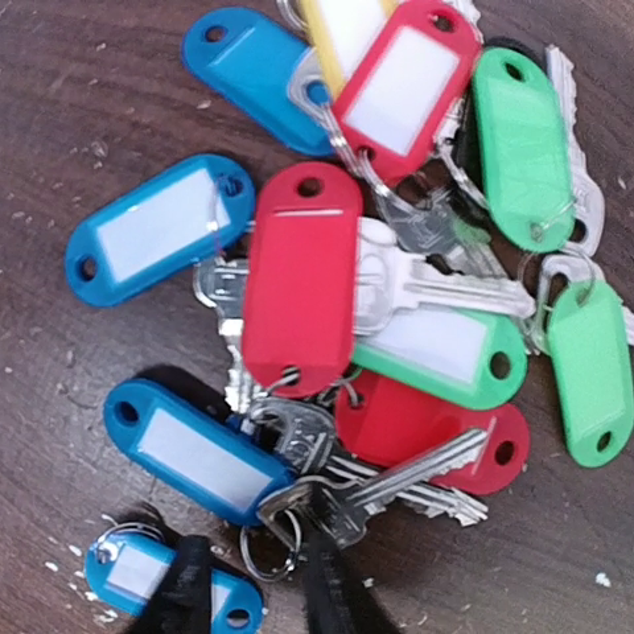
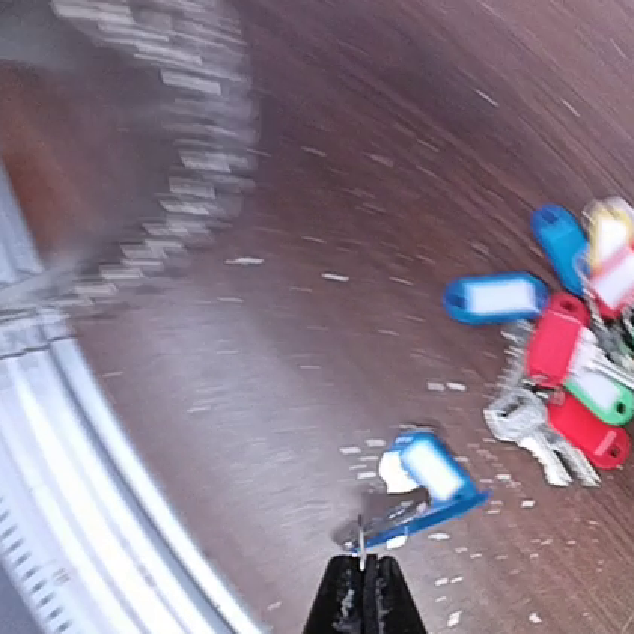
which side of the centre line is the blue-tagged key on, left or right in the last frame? right
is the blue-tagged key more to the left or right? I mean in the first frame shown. left
